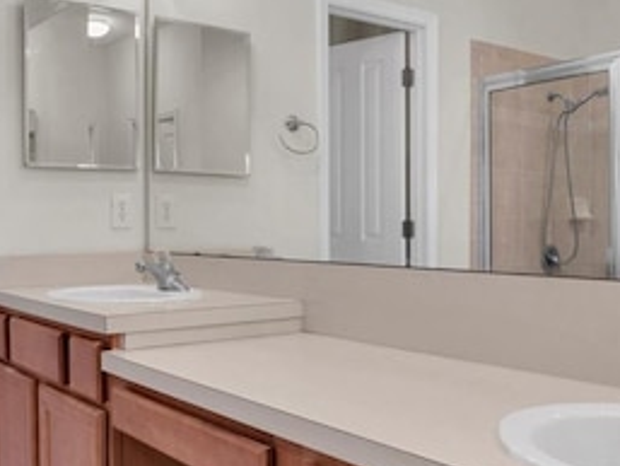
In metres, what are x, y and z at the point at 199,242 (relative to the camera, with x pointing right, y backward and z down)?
(-0.34, -2.52, 0.03)

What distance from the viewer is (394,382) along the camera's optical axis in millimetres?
1323

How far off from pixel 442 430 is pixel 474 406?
0.15 metres

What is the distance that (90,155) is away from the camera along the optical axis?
2623mm

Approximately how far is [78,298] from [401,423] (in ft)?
4.51

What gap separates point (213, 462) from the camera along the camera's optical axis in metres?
1.31

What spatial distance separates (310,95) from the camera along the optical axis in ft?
6.64

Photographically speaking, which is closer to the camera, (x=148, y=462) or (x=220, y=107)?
(x=148, y=462)

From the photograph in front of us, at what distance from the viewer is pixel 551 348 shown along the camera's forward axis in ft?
4.50

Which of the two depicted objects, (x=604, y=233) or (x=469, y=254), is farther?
(x=469, y=254)

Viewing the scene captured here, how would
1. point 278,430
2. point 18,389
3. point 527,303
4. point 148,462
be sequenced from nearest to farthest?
1. point 278,430
2. point 527,303
3. point 148,462
4. point 18,389

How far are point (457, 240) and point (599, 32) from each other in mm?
480

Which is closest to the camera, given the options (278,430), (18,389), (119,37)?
(278,430)

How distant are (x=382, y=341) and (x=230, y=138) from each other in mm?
906

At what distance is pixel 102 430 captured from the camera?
1739mm

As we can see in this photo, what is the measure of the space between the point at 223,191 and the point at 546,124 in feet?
4.09

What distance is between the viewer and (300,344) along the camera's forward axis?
1764mm

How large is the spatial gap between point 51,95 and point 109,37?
29cm

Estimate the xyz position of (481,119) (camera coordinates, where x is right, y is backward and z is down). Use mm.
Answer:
(327, -1479, -215)

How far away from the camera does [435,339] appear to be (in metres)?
1.61

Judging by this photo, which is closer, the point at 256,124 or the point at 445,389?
the point at 445,389

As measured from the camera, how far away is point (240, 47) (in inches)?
91.1

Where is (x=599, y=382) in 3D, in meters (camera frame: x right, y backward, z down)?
(0.48, -1.29, 0.25)
